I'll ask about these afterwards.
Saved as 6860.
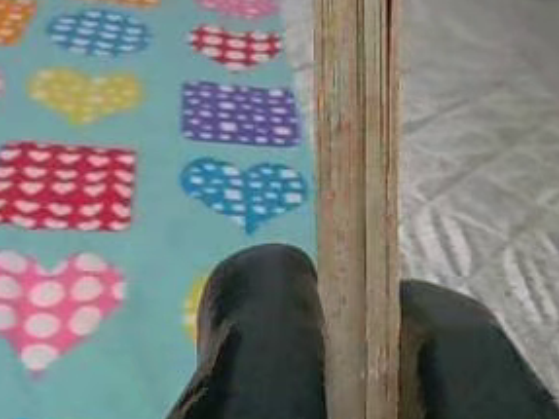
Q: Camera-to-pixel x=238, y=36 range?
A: Roughly 108.8 cm
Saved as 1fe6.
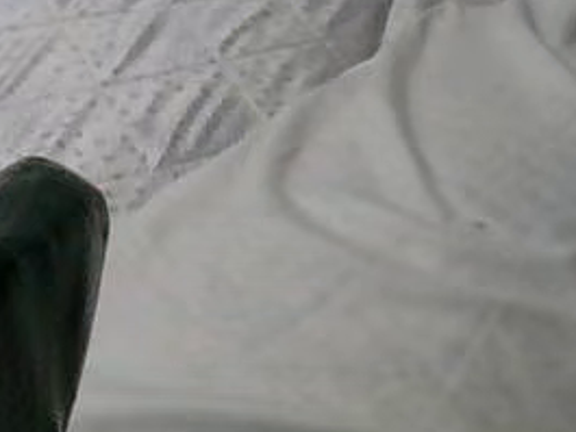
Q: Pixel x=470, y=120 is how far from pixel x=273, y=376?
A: Roughly 18.1 cm
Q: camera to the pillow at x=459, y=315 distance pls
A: Roughly 32.8 cm
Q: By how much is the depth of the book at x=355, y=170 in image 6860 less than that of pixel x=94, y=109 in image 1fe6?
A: 57.5 cm
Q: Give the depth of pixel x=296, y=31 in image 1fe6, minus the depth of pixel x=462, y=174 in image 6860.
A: -13.0 cm
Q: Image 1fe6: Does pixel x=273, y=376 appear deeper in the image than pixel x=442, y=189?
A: Nope
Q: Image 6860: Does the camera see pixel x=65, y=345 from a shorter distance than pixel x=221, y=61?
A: Yep
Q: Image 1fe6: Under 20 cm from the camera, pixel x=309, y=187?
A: Nope
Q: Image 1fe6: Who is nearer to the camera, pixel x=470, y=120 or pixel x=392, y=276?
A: Pixel x=392, y=276
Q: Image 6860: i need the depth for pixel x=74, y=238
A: Roughly 68.8 cm
